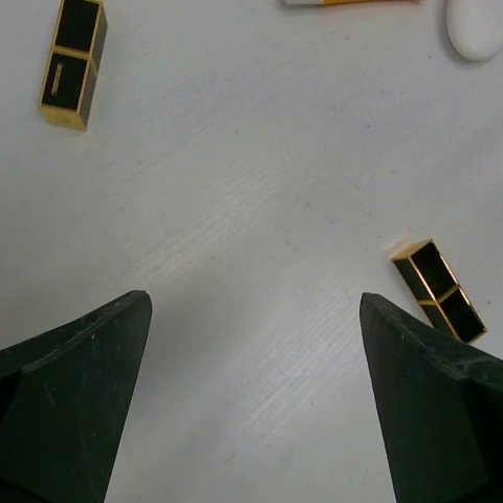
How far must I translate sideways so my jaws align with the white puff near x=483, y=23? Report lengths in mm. About 168 mm to the right.
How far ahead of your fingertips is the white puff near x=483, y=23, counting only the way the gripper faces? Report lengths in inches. Around 9.9 in to go.
